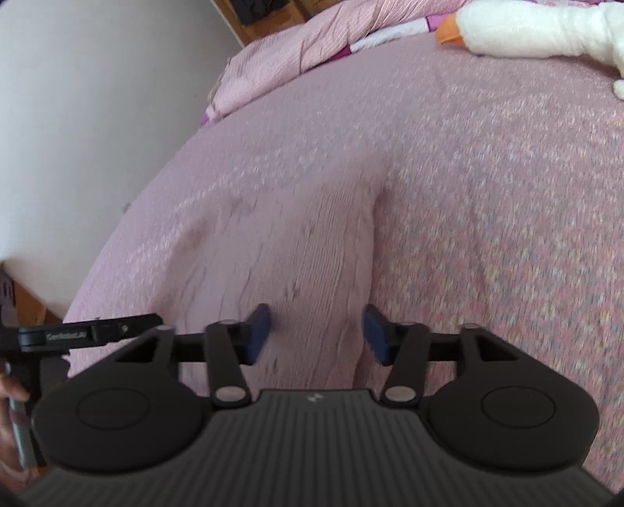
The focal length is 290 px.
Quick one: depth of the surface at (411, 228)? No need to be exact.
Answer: Roughly 0.23 m.
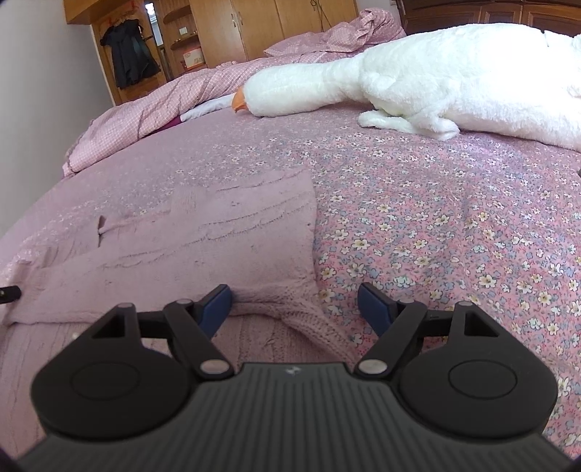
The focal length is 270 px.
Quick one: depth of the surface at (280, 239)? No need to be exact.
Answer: Roughly 0.20 m.
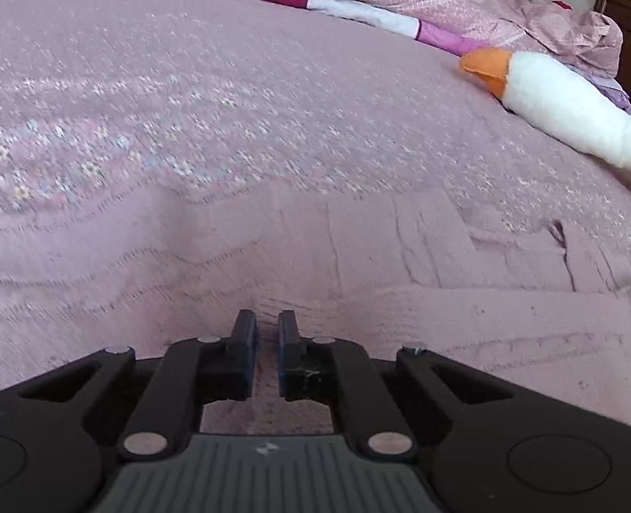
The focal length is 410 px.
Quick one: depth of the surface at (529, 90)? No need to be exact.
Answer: Roughly 0.54 m.
